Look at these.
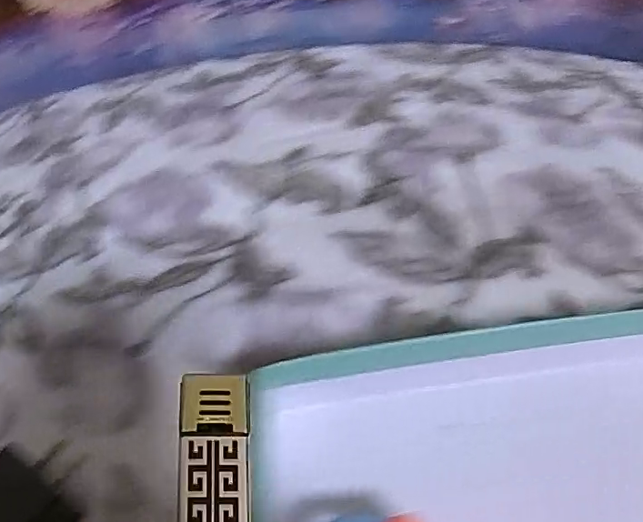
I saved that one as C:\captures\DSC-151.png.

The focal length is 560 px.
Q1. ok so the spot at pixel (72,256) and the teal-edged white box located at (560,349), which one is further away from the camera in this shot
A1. spot at pixel (72,256)

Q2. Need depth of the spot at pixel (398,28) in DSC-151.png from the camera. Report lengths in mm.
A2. 374

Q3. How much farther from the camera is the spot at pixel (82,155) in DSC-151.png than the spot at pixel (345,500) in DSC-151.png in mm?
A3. 158

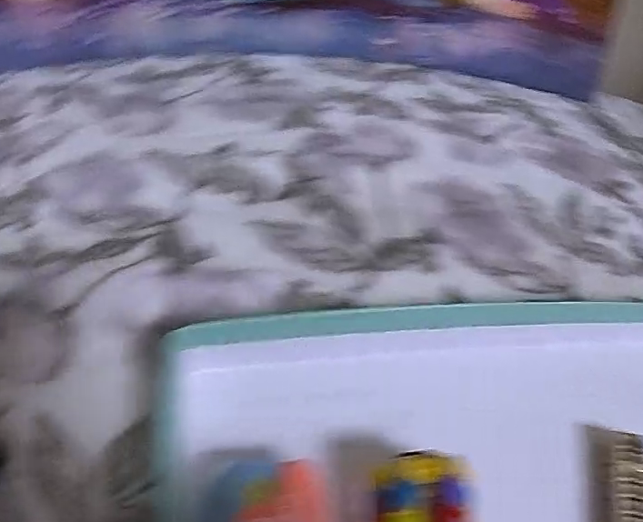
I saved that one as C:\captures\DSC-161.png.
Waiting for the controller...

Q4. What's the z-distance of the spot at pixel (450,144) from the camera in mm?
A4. 353

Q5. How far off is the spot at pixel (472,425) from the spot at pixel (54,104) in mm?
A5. 341

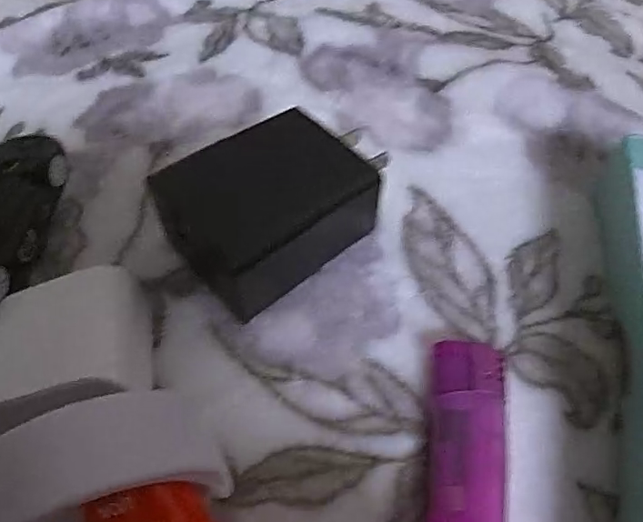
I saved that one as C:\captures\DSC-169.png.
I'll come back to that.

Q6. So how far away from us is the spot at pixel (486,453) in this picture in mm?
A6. 125

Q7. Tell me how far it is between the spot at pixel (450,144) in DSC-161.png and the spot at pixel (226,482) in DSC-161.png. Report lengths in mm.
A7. 260

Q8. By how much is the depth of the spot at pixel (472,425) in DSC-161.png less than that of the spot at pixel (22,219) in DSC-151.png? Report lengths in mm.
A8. 82

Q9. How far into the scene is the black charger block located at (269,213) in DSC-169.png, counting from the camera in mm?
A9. 136

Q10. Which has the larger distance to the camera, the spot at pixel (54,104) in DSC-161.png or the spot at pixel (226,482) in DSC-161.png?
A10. spot at pixel (54,104) in DSC-161.png

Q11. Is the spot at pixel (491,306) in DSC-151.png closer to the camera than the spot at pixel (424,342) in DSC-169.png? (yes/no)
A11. No.

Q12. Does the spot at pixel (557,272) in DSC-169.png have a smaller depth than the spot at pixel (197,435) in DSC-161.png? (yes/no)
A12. Yes.

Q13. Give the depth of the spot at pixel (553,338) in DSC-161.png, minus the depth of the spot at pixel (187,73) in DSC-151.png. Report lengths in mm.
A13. -132

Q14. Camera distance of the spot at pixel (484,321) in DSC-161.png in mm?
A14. 236

